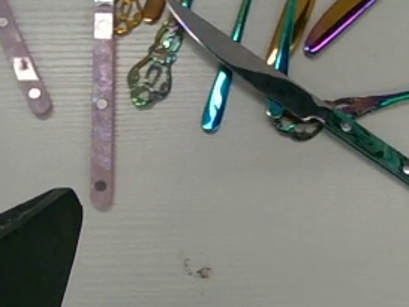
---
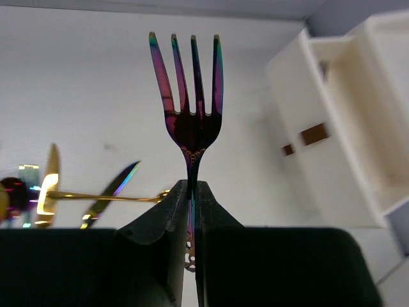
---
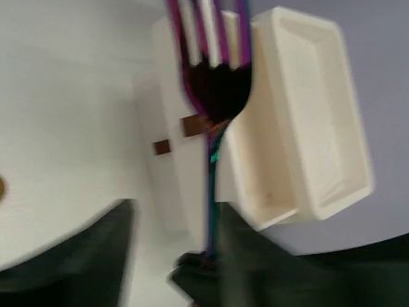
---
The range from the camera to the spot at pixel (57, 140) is 18.0 inches.
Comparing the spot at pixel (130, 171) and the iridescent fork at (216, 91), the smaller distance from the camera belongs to the iridescent fork at (216, 91).
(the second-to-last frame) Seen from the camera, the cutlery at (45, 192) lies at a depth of 13.8 inches.
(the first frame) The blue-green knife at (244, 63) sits 13.7 inches from the camera.
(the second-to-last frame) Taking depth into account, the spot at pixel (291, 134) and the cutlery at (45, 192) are 14.3 inches apart.
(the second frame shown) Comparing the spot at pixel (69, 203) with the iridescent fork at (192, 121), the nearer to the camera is the iridescent fork at (192, 121).
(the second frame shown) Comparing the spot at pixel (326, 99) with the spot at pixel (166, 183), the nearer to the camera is the spot at pixel (326, 99).
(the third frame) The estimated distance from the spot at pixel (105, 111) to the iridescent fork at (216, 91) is 15.4 inches.
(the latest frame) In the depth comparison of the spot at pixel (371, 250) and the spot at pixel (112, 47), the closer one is the spot at pixel (371, 250).
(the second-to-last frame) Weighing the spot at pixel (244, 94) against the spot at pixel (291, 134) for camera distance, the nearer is the spot at pixel (291, 134).
